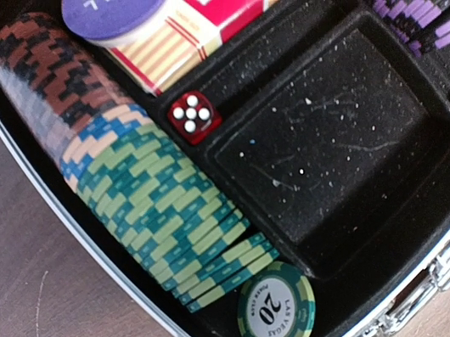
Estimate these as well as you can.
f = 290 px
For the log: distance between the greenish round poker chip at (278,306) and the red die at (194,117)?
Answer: 7.7 centimetres.
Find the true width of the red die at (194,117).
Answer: 1.6 centimetres.
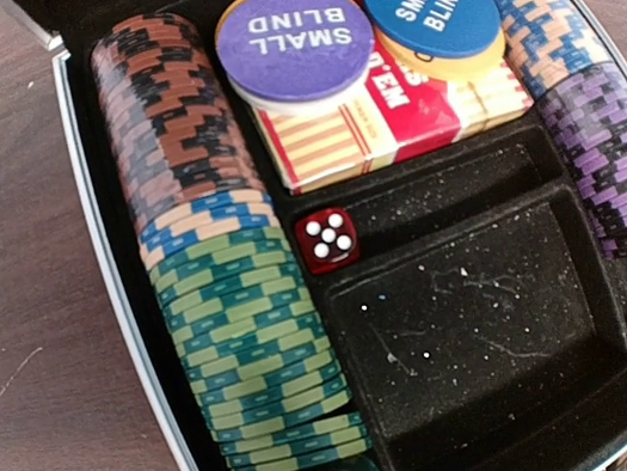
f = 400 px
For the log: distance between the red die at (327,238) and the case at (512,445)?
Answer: 8.9 centimetres.
